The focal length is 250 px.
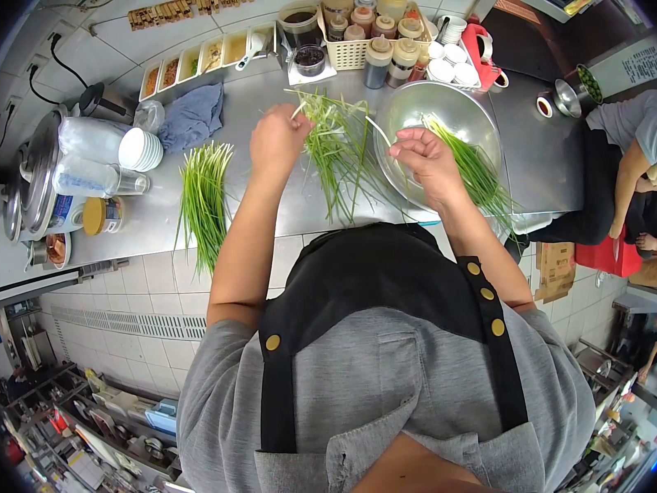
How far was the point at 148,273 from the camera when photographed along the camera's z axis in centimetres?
146.8

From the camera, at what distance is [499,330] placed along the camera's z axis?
6.88 inches

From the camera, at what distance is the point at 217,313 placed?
0.340m

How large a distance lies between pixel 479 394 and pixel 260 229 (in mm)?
322

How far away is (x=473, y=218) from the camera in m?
0.300

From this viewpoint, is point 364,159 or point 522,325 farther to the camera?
point 364,159

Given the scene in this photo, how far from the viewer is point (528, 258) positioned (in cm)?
136.2

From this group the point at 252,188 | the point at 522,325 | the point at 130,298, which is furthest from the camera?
the point at 130,298

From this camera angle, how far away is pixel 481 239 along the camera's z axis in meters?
0.298

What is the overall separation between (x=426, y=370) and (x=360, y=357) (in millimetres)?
53

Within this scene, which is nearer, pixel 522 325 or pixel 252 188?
pixel 522 325

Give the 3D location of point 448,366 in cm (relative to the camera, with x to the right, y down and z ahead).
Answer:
(9.3, 9.4, 16.5)

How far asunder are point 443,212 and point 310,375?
278mm

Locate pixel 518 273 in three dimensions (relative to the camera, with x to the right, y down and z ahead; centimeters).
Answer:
(29.1, 4.1, 30.5)

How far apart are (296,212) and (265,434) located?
1.677 feet

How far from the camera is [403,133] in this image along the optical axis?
0.343 metres

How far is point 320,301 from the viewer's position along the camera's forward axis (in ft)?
0.728

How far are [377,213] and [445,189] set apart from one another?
0.290 metres

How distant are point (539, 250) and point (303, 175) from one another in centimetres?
174.5

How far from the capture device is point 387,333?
0.636 feet

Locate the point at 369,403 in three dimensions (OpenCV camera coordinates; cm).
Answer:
(2.9, 11.1, 15.2)

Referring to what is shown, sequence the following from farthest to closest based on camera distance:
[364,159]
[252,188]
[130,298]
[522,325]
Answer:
[130,298], [364,159], [252,188], [522,325]
